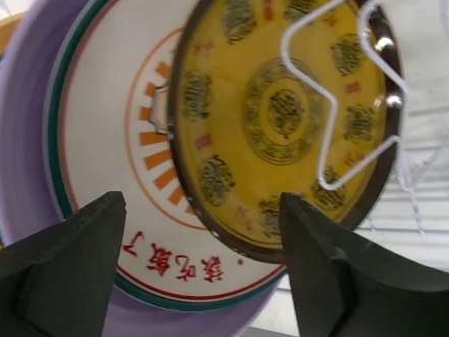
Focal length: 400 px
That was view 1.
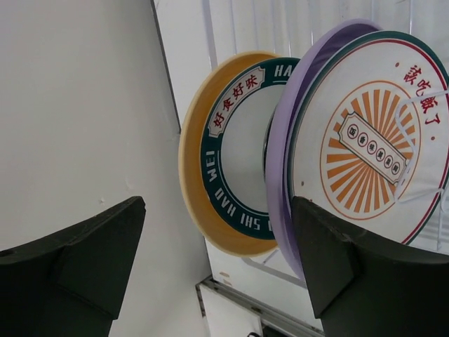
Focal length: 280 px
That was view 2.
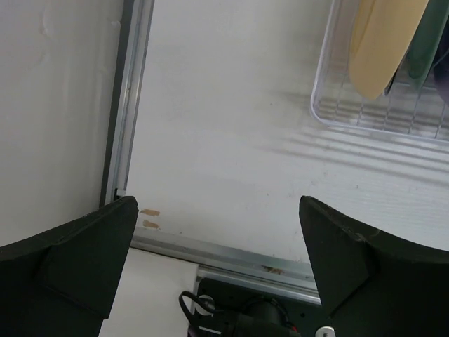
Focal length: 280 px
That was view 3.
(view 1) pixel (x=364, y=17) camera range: 21 centimeters
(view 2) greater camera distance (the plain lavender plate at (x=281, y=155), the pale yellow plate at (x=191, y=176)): the pale yellow plate
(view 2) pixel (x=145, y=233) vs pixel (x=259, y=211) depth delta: 30 centimeters
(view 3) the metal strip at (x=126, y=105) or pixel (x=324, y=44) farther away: the metal strip at (x=126, y=105)
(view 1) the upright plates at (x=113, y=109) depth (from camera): 18 centimeters
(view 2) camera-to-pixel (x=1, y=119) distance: 42 centimeters
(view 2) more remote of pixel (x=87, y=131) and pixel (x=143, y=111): pixel (x=143, y=111)
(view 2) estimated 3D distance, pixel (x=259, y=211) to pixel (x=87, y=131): 39 centimeters
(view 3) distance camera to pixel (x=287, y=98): 37 centimeters
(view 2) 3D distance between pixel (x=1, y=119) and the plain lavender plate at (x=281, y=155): 47 centimeters
